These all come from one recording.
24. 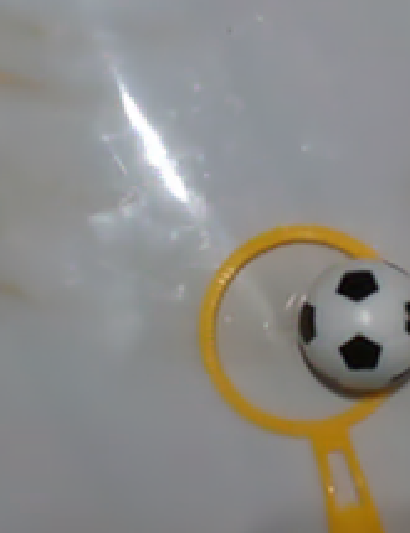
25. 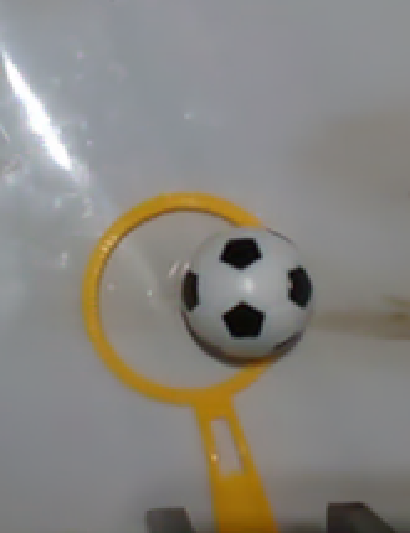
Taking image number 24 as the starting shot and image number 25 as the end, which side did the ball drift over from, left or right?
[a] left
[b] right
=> [b] right
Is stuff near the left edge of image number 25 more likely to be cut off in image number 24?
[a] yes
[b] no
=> [b] no
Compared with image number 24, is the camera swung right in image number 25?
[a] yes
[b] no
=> [a] yes
